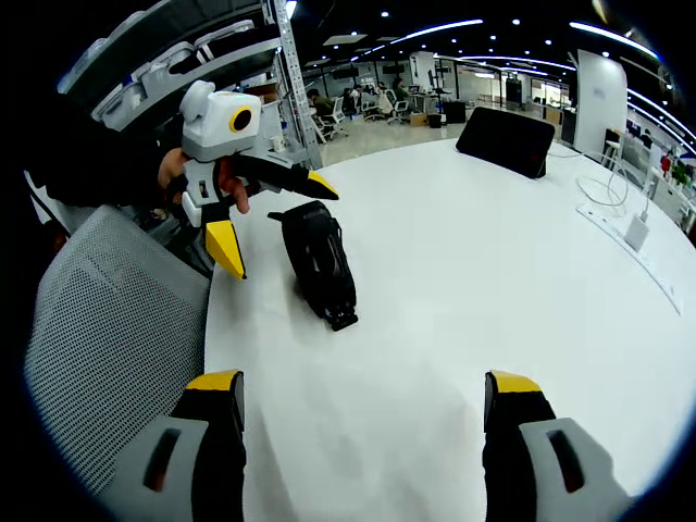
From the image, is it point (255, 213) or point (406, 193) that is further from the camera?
point (255, 213)

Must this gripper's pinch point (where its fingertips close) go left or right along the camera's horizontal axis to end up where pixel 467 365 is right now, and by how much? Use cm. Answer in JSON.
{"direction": "right", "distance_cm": 7.9}

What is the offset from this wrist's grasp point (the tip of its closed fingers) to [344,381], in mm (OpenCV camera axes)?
(-14, 25, 35)

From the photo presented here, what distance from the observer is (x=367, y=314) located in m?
0.202

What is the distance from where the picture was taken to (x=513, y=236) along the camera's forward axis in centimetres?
23.8

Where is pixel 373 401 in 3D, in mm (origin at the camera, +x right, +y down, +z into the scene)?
(12, 96, 145)

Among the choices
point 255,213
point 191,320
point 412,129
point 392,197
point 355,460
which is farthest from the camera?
point 412,129

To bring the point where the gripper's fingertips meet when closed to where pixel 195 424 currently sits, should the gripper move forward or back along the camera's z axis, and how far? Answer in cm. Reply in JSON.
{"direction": "back", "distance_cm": 7.2}

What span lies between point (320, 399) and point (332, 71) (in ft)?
20.267

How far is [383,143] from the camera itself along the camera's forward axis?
317.1 cm

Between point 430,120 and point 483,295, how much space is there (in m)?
4.684

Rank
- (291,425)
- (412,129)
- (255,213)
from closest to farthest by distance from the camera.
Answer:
(291,425), (255,213), (412,129)

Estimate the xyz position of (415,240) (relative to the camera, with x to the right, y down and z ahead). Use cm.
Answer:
(6.9, -3.1, 26.4)

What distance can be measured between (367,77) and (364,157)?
563.9 centimetres

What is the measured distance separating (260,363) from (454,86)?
19.942ft

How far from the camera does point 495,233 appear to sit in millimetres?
248

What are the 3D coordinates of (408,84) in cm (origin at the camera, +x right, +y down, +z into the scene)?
(124.1, -441.0, 418.6)

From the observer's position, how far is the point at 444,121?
361.7 cm

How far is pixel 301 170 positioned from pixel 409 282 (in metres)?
0.179

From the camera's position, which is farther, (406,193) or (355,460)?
(406,193)

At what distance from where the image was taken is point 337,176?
1.518 feet

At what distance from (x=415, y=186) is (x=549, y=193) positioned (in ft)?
0.875

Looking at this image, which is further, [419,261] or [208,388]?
[419,261]

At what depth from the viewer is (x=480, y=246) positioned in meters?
0.237

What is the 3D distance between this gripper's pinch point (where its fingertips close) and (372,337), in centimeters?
6.0

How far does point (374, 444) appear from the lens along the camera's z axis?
0.398ft

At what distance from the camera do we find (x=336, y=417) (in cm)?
14.0
